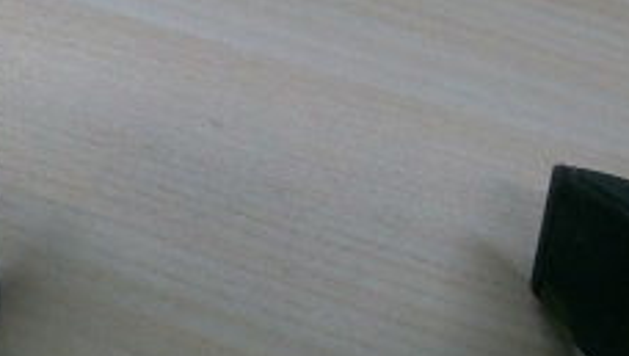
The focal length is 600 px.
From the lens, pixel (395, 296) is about 0.104 metres away.
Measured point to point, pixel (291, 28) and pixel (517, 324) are 0.069 metres apart.
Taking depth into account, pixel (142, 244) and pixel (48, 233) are 0.017 metres apart.
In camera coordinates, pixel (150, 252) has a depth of 0.100 metres.
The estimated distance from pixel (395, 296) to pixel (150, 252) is 0.042 metres.
